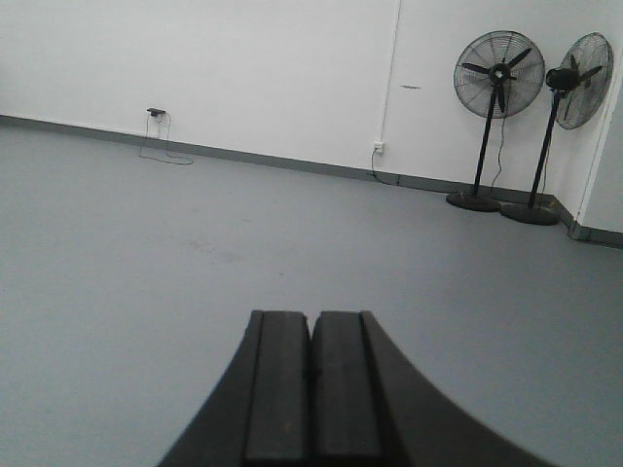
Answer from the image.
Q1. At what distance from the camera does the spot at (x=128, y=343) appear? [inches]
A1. 65.0 inches.

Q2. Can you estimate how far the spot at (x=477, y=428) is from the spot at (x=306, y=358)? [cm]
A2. 3.9 centimetres.

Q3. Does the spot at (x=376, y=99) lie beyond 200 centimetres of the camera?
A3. Yes.

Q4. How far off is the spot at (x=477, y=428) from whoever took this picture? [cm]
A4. 8.7 centimetres.

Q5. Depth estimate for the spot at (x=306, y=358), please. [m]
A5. 0.111 metres.

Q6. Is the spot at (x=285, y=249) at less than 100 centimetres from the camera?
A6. No.

